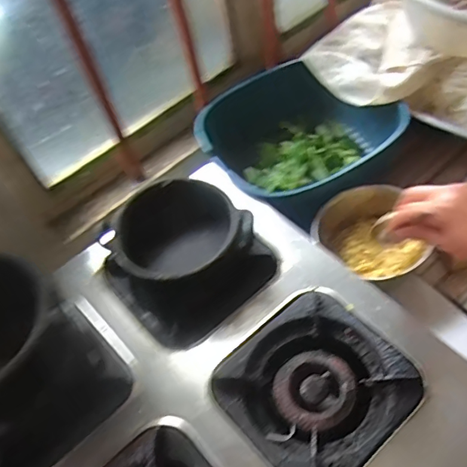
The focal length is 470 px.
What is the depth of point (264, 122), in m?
0.704
